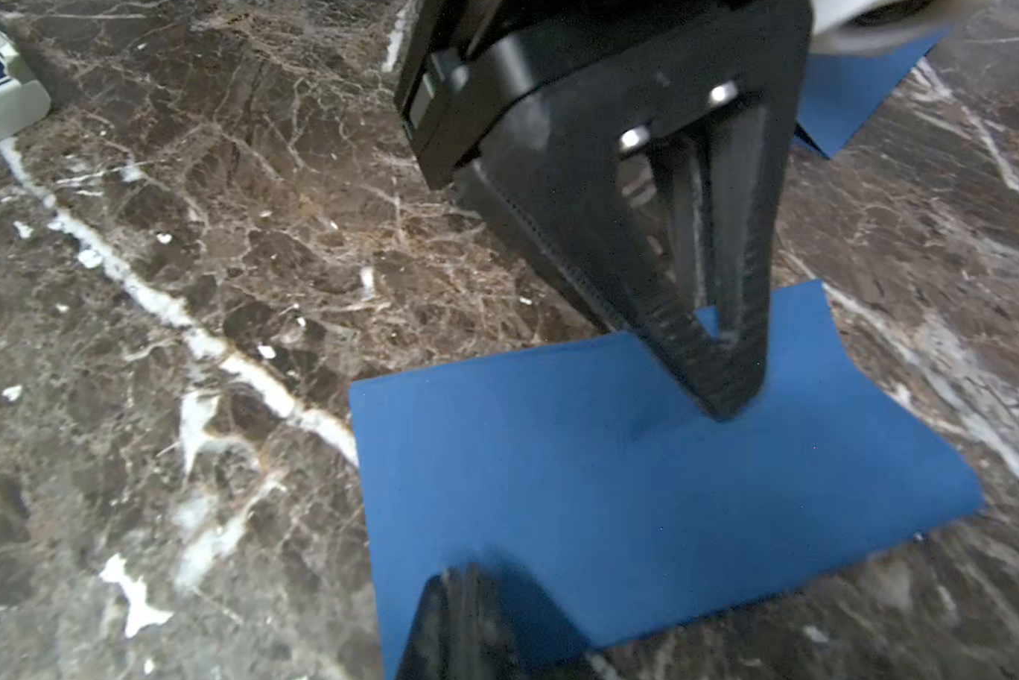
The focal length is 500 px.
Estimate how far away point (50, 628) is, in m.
0.10
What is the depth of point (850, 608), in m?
0.10
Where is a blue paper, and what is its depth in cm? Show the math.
Location: (547, 466)
Opposite edges: (370, 541), (917, 420)
Span in pixels = √((917 − 370)² + (541 − 420)²) = 560 px
Physical span ≈ 12.8 cm
Distance from the camera = focal length × physical span ÷ span in pixels = 500 × 12.8 ÷ 560 = 11.4 cm
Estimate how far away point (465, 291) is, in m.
0.15
